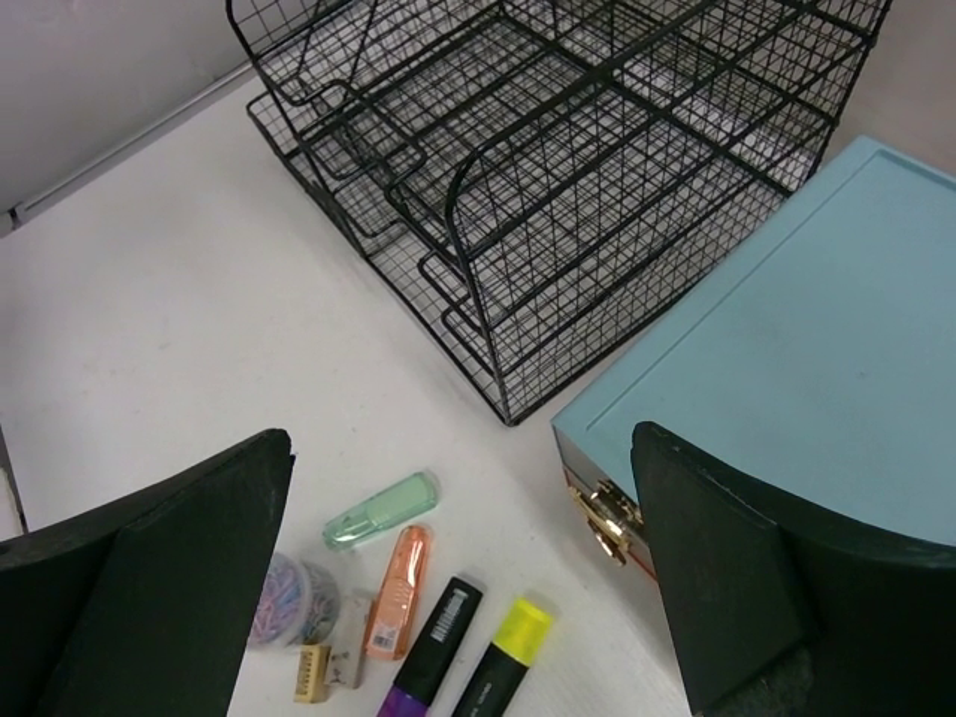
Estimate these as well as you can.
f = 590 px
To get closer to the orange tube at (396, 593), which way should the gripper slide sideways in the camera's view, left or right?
Left

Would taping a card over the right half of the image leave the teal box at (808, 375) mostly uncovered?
No

